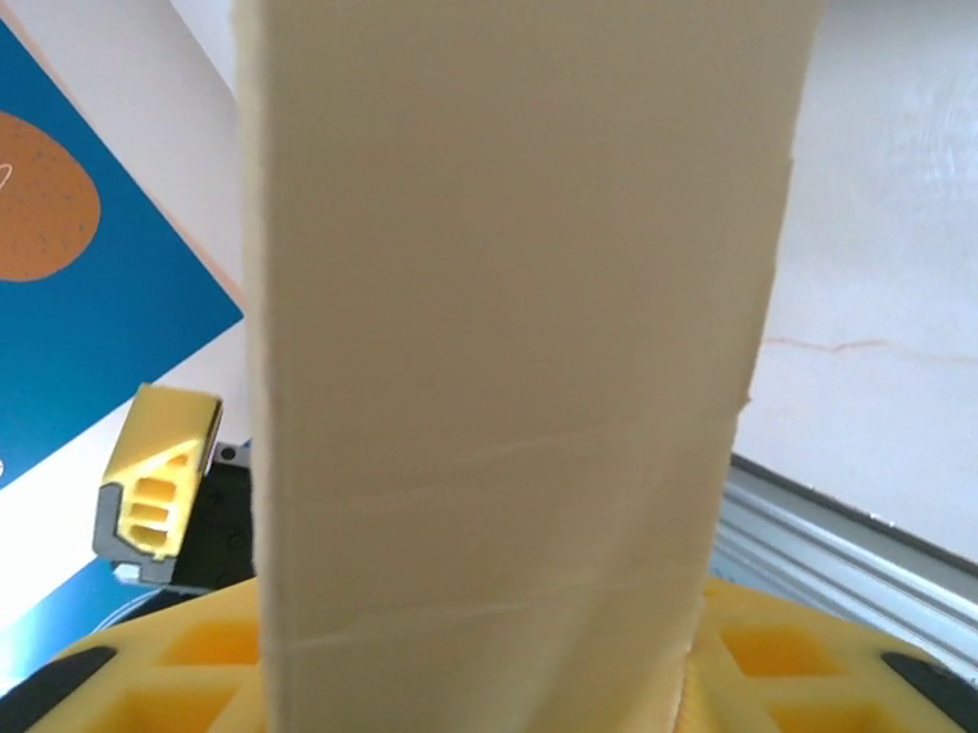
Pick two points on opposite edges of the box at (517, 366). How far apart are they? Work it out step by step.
Physical span: about 4.5 cm
Edges: (251, 366), (754, 366)
Apparent span = 754 - 251 = 503 px
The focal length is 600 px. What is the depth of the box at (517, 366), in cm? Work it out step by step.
Depth = focal length * physical span / apparent span = 600 * 4.5 / 503 = 5.4 cm
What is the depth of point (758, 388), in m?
0.222
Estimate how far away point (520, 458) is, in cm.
5.2
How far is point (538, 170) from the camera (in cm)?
4.7
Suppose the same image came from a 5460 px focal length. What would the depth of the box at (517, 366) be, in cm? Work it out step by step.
Depth = focal length * physical span / apparent span = 5460 * 4.5 / 503 = 48.8 cm
